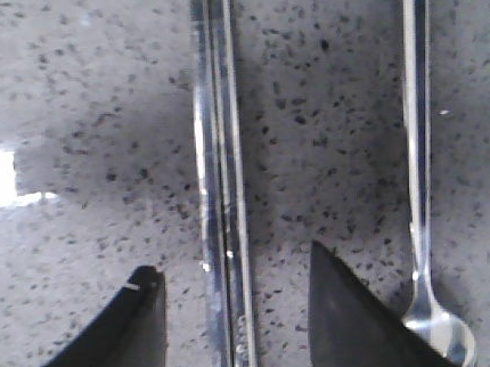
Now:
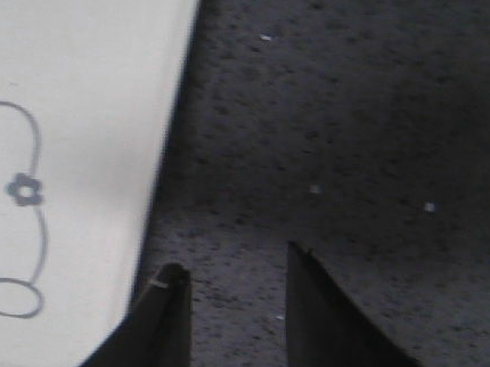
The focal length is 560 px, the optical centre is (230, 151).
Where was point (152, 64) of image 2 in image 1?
out of view
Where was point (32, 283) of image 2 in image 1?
out of view
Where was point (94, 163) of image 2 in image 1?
out of view
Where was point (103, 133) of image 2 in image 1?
out of view
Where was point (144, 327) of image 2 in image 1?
on the gripper
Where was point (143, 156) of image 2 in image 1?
out of view
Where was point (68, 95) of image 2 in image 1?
out of view
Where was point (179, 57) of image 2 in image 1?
out of view
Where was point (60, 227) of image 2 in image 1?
out of view
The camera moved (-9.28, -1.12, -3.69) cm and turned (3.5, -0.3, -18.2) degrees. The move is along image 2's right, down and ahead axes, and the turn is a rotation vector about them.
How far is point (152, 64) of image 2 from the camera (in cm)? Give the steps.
Match in image 1: out of view, so can't triangulate
Depth: about 17.5 cm
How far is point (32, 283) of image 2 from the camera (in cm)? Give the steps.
Match in image 1: out of view, so can't triangulate
Depth: about 18.8 cm
